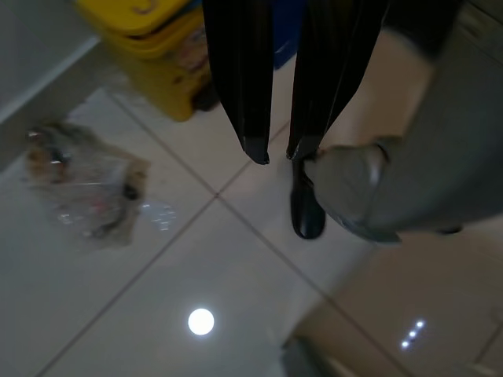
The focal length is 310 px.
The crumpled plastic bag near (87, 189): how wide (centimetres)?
Probably around 21.6 centimetres.
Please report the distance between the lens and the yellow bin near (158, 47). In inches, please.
It's roughly 15.5 inches from the lens.
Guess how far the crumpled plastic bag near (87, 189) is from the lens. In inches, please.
I'd say 20.5 inches.
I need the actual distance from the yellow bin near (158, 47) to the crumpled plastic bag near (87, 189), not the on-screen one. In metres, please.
I'd say 0.271 metres.
